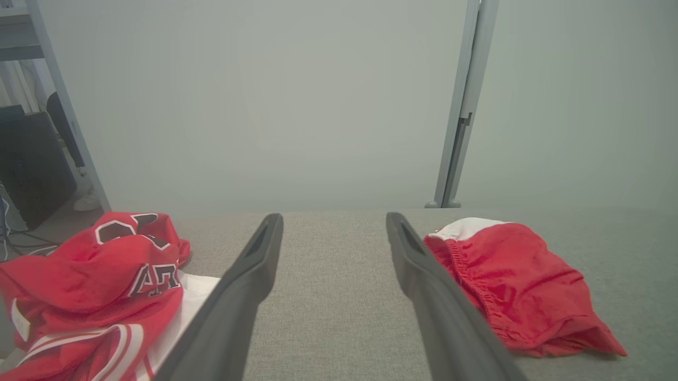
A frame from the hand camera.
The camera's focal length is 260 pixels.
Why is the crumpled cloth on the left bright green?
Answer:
It isn't green; it is red with white and dark markings.
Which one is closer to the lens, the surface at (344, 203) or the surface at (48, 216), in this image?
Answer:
That would be the surface at (344, 203).
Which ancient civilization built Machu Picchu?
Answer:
The Inca
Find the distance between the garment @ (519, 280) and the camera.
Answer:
About 24.9 centimetres.
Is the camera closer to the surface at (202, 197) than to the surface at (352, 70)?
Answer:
no
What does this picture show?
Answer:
Two gripper fingers reach over a grey surface with crumpled red and white cloth items on either side and pale panels behind.
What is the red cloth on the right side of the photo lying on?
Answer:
It is lying on the grey surface.
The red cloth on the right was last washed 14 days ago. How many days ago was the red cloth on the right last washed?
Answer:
It was last washed 14 days ago.
